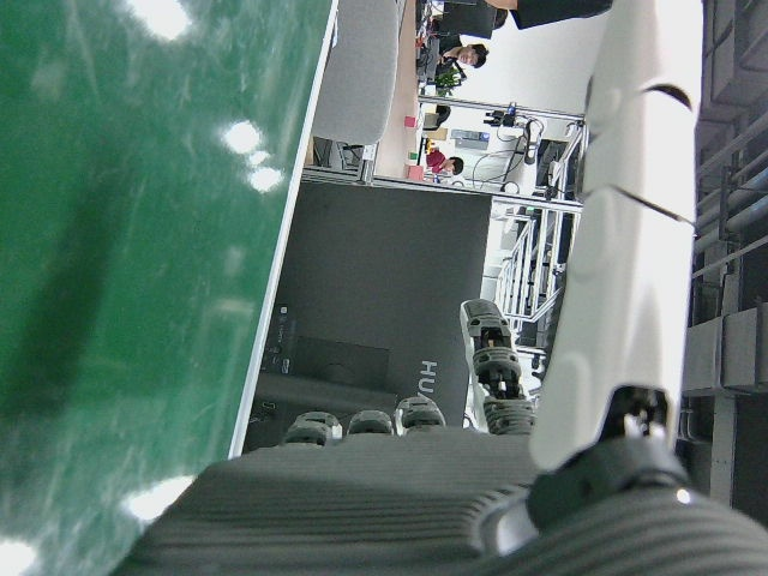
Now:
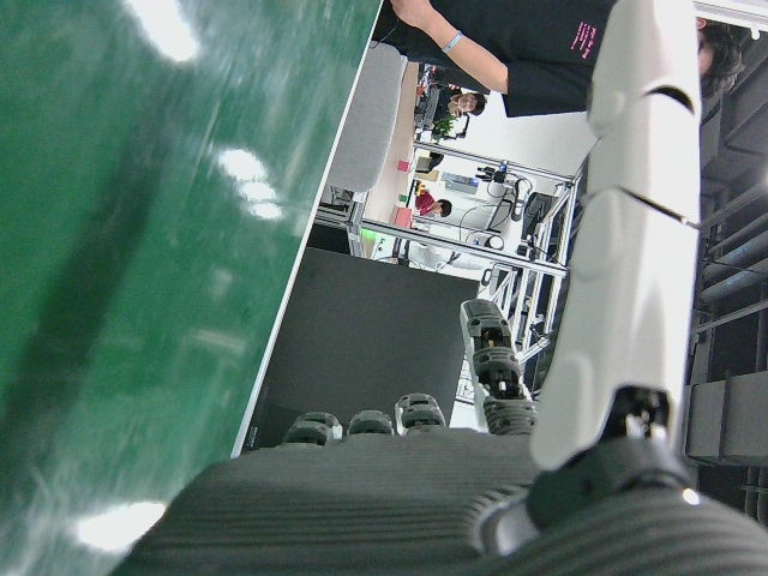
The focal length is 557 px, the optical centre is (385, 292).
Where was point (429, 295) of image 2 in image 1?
[443, 215]
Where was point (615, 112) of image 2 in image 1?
on the gripper
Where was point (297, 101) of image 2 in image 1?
out of view
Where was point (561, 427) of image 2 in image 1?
on the gripper
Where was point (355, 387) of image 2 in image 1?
[380, 311]
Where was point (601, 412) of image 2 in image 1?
on the gripper
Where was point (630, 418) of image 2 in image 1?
on the gripper
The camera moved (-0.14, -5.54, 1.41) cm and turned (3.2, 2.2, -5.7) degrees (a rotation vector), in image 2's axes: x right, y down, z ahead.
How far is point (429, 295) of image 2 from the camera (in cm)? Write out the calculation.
In image 1: (443, 215)
Lens distortion: small
Corrected for the turn = (443, 215) rotated by (-3.2, -2.2, 5.7) degrees = (427, 252)
Disparity in y = 252 - 295 = -43 px
Pixels from centre = 252 - 292 = -40 px
Depth = (focal length × move down - pixels from centre × move ahead) / disparity = (557 × (-5.54) - (-40) × 1.41) / (-43) = (-3085.78 - (-56.4)) / (-43) = -3029.38 / (-43) = 70.5 cm
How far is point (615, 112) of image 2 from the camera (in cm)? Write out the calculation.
In image 1: it moves with the camera, so can't triangulate
Depth ≈ 8.4 cm
